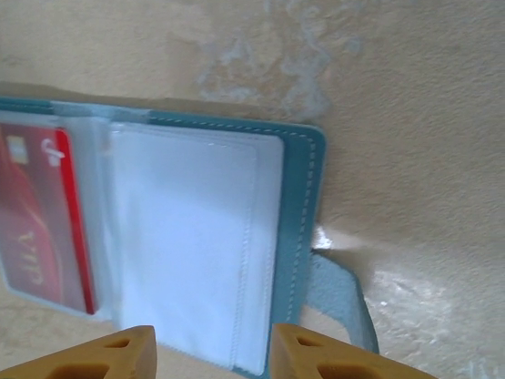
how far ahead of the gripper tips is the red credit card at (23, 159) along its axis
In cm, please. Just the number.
7.1
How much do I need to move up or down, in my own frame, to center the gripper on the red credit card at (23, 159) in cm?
up by 2.6
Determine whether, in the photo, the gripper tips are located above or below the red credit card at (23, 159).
below
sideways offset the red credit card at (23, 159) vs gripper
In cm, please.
left by 7.9
